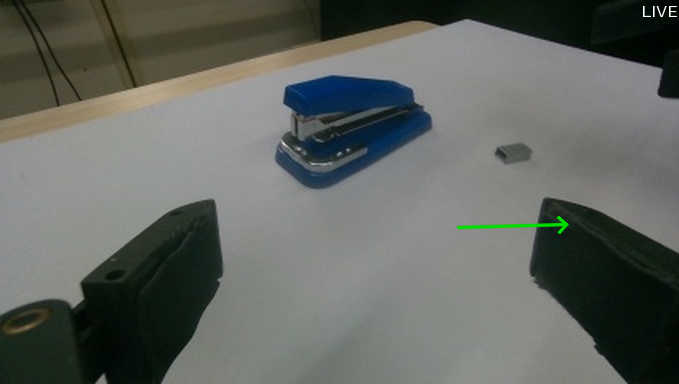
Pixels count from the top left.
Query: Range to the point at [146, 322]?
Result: Approximately 62mm.
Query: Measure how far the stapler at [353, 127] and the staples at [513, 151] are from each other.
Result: Approximately 127mm.
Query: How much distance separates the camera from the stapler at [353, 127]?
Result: Approximately 252mm.
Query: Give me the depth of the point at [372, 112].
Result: Approximately 264mm.
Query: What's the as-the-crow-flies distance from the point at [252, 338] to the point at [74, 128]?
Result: Approximately 251mm.
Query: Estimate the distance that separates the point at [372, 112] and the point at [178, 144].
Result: Approximately 154mm.
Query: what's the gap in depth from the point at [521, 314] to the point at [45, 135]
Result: Approximately 108mm.
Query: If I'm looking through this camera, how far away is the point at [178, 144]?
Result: Approximately 274mm.
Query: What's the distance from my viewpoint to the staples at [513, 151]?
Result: Approximately 269mm.
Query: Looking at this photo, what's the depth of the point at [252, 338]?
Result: Approximately 158mm.
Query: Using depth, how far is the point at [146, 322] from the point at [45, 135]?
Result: Approximately 304mm.
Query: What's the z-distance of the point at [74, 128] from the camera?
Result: Approximately 286mm.
